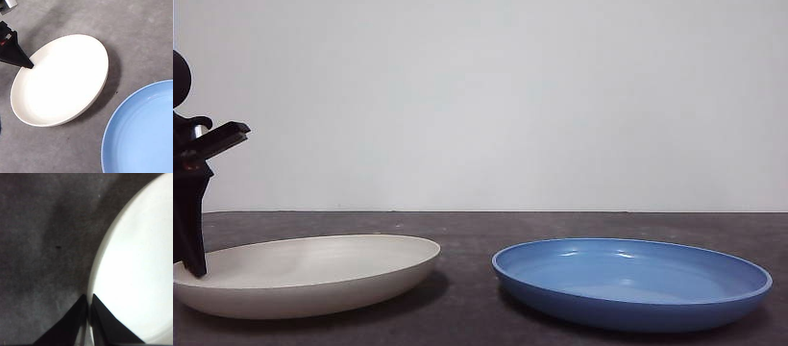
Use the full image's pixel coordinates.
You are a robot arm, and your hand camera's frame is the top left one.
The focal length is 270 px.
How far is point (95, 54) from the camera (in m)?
0.497
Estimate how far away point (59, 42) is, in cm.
54.8
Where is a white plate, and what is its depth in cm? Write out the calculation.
Location: (61, 81)
Endpoints: (17, 116), (103, 45)
Size in the image = √((103 - 17)² + (116 - 45)²) = 112 px
True size ≈ 19.1 cm
Depth = focal length · true size / size in the image = 270 · 19.1 / 112 = 46.0 cm
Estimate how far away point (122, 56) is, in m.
0.501
